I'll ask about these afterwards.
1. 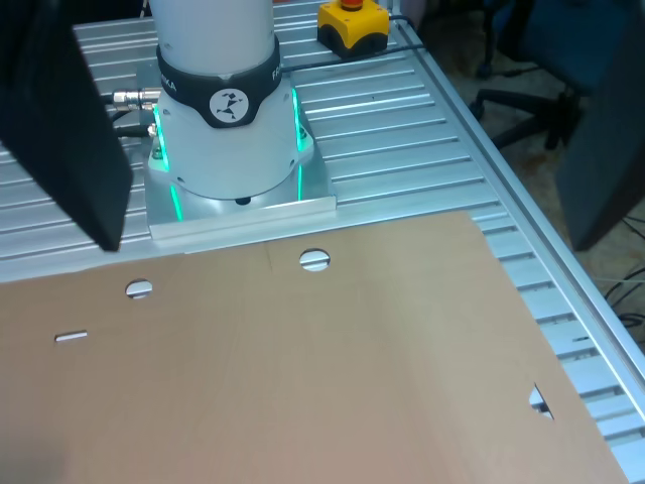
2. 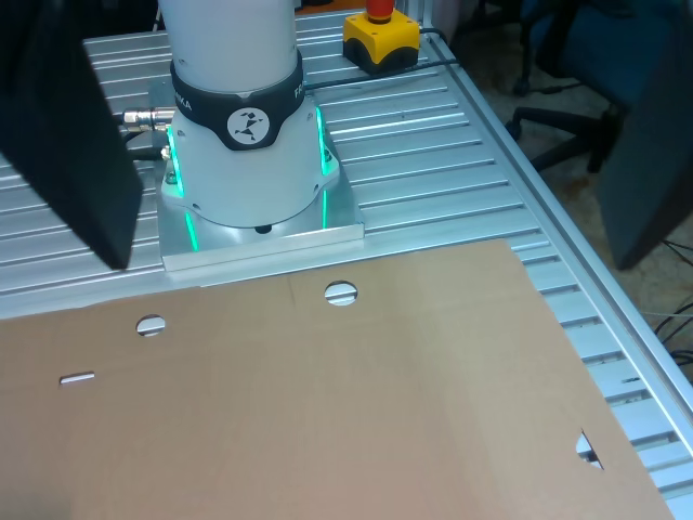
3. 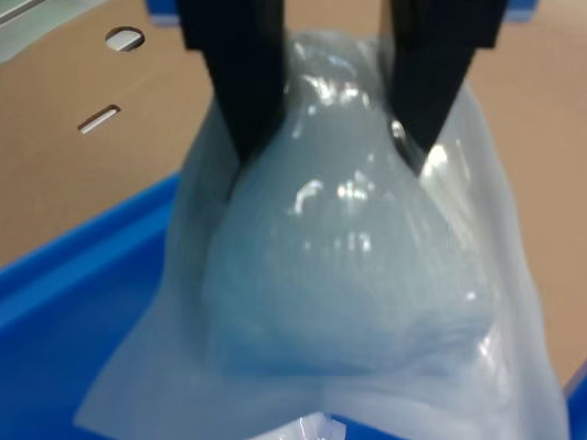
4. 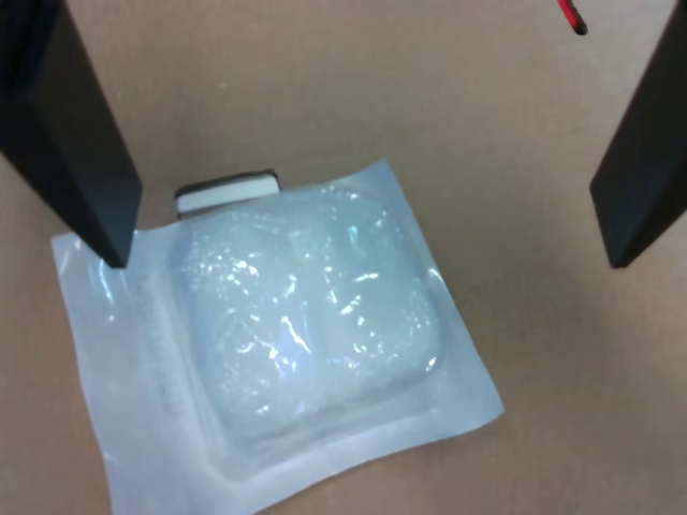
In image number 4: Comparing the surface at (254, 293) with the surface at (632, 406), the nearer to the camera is the surface at (254, 293).
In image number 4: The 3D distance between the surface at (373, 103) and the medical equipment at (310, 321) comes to 8.1 cm.
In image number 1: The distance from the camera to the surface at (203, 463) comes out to 48.1 cm.
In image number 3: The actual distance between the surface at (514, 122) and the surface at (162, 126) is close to 21.7 cm.
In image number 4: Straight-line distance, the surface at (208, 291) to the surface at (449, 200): 7.5 cm.
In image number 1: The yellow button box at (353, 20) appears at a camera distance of 87.4 cm.
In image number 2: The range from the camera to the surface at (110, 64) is 93.0 cm.
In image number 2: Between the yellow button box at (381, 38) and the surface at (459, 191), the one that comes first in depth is the surface at (459, 191).
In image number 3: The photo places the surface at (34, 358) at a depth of 18.3 cm.
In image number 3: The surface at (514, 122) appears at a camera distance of 42.6 cm.
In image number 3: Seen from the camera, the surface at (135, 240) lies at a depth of 18.1 cm.
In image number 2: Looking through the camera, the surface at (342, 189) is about 70.6 cm away.
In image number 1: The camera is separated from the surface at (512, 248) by 64.9 cm.
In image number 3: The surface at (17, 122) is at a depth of 39.8 cm.
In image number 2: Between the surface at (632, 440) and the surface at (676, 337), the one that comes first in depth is the surface at (632, 440).
